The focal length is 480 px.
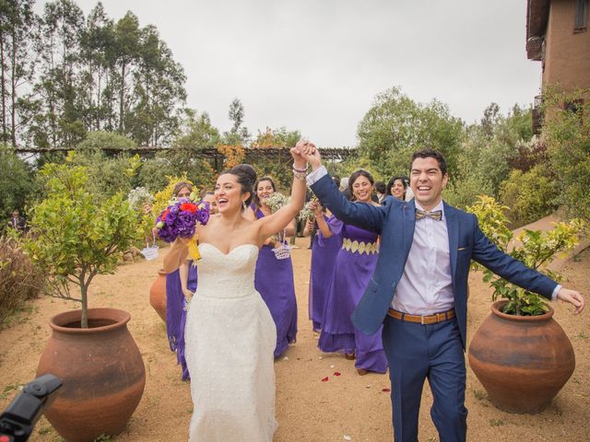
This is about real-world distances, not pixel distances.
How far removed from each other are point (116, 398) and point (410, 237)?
8.83 feet

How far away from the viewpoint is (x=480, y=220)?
17.9 feet

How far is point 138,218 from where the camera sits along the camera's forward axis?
443 cm

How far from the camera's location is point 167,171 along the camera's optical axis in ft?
75.2

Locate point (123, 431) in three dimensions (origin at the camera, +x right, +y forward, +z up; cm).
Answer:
(-156, 432, -191)

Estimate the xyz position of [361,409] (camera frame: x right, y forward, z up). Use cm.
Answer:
(68, 486, -192)

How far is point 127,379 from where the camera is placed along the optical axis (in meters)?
3.97

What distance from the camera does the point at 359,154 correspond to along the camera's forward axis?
1013 inches

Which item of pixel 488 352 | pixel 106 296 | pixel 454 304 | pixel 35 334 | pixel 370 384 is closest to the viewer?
pixel 454 304

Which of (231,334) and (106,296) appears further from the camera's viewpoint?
(106,296)

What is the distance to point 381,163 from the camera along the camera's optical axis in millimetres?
24734

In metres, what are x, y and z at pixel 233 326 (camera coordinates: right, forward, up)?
(-0.46, 3.60, -0.80)

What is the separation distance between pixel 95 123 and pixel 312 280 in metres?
35.8

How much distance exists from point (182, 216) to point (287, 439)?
235 cm

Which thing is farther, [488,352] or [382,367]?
[382,367]

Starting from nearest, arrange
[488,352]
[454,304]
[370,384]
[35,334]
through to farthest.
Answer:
[454,304]
[488,352]
[370,384]
[35,334]

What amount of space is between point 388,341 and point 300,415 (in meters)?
1.86

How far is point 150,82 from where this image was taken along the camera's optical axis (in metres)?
41.0

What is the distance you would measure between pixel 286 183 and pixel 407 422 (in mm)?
21690

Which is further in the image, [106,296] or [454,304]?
[106,296]

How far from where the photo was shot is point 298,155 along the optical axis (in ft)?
10.5

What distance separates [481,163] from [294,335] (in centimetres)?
1750

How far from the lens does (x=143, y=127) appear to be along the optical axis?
40.8 meters
